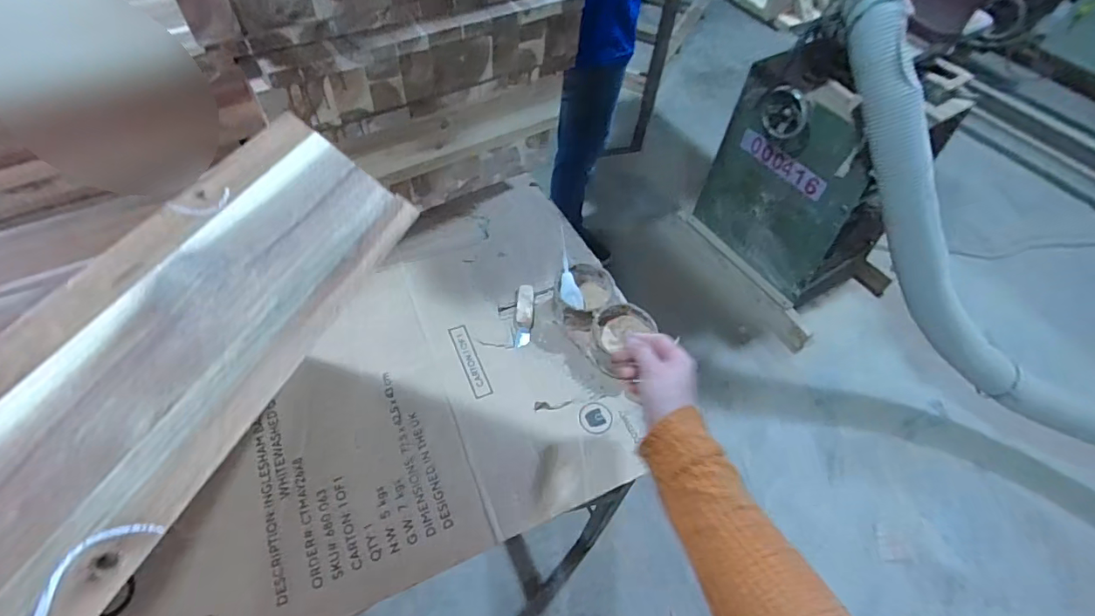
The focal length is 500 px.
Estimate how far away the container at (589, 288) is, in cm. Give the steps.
Opposite edges: (553, 296), (616, 297)
Real size parallel to the image plane ≈ 8.7 cm
Size in pixels = √((616 - 553)² + (297 - 296)²) = 63 px
Depth = focal length · real size / size in pixels = 500 · 8.7 / 63 = 69.0 cm
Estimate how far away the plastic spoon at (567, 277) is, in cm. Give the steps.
Opposite edges: (561, 228), (584, 309)
Real size parallel to the image plane ≈ 11.6 cm
Size in pixels = √((584 - 561)² + (309 - 228)²) = 84 px
Depth = focal length · real size / size in pixels = 500 · 11.6 / 84 = 69.0 cm
